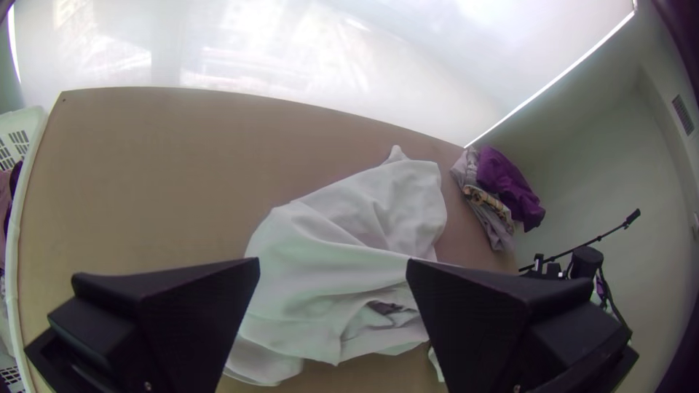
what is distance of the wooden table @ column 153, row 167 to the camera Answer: 28.4 cm
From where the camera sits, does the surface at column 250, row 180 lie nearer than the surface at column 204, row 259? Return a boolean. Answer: false
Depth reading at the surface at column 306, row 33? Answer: 51.4 cm
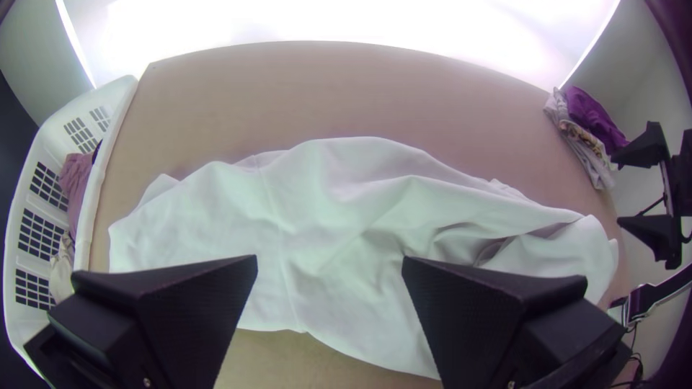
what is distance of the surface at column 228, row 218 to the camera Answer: 22.3 cm
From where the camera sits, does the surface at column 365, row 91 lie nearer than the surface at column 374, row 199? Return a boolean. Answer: false
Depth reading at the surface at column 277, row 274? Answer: 22.0 cm
